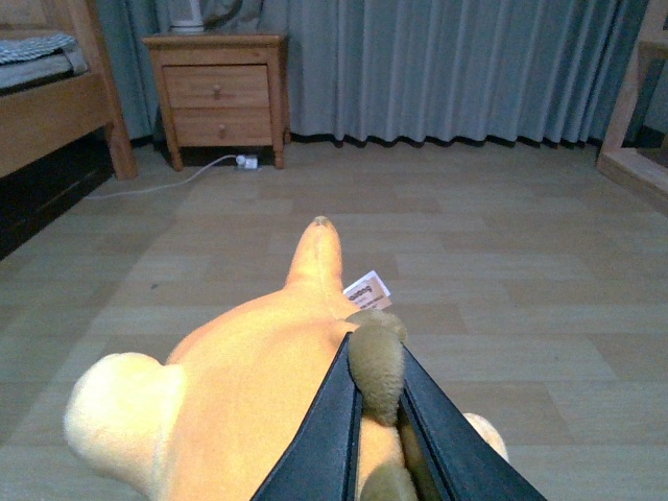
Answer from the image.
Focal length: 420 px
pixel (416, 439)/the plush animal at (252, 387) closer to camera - Pixel (416, 439).
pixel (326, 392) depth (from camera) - 8 cm.
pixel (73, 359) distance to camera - 85 cm.
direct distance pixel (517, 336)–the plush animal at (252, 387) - 89 cm.
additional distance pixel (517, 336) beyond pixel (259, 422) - 78 cm.
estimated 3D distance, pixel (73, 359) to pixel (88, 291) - 23 cm.
